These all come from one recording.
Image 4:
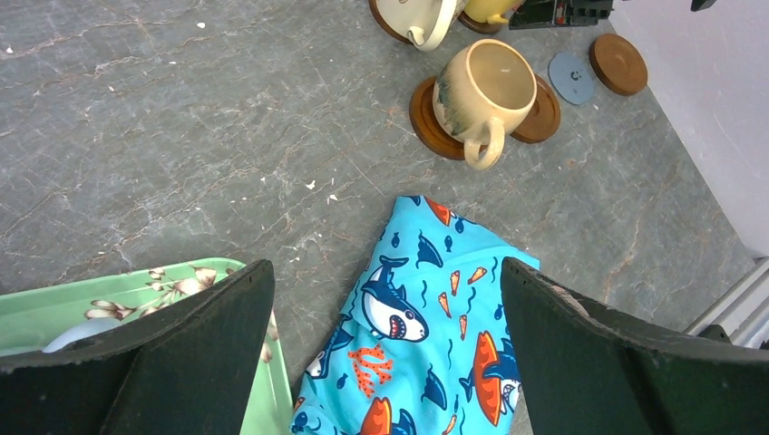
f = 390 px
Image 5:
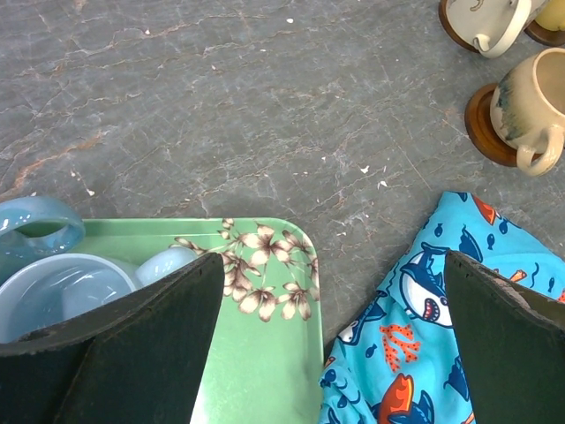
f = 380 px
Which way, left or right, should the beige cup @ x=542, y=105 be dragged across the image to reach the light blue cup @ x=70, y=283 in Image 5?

left

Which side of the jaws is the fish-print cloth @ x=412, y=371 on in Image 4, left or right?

right

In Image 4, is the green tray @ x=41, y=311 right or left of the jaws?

left

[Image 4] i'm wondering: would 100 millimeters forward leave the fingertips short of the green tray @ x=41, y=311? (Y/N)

N

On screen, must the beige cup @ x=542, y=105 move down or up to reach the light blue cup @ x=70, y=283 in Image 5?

down

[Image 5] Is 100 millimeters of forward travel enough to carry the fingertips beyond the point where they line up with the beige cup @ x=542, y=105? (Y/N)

N

